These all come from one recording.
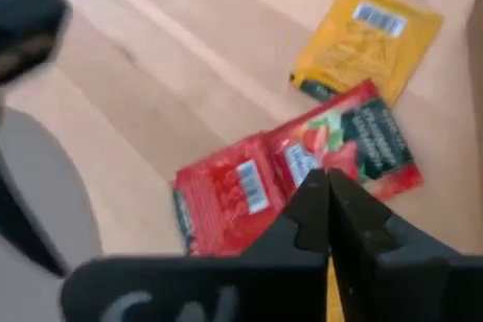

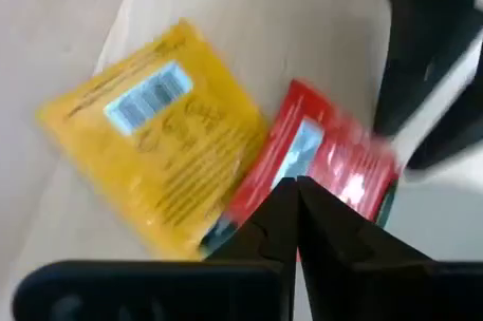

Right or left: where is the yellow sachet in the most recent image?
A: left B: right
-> A
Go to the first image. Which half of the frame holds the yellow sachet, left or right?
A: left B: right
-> B
